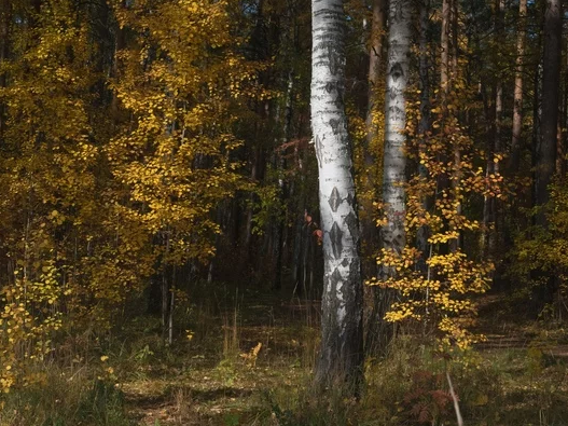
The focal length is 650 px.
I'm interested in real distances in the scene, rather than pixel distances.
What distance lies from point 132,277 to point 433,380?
4.63 metres

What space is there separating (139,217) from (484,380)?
192 inches

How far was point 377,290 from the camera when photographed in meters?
8.50

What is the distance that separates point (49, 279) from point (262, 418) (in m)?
2.64

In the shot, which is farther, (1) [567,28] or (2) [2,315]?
(1) [567,28]

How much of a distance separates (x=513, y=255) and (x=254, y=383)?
1053 centimetres

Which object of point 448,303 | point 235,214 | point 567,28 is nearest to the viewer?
point 448,303

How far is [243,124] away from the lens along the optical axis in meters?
20.2

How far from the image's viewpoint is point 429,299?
8.04m

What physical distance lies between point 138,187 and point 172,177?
49cm

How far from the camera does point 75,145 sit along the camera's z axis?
37.6ft

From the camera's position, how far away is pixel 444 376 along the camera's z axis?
18.8ft

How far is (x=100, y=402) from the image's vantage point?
17.5 ft

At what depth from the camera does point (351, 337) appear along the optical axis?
562 centimetres

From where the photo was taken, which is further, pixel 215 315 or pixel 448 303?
pixel 215 315

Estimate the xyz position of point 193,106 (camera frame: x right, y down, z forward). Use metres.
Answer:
(-1.33, -1.56, 9.56)

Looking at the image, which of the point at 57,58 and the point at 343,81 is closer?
the point at 343,81

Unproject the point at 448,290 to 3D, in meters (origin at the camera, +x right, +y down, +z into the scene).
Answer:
(1.96, 0.92, 7.78)

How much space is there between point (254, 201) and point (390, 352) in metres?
16.4

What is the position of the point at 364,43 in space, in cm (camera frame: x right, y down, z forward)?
(176, -369, 1433)

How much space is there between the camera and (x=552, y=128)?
14.1 m

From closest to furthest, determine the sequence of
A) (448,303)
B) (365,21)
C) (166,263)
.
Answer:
(448,303), (166,263), (365,21)

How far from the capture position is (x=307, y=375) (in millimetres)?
6010
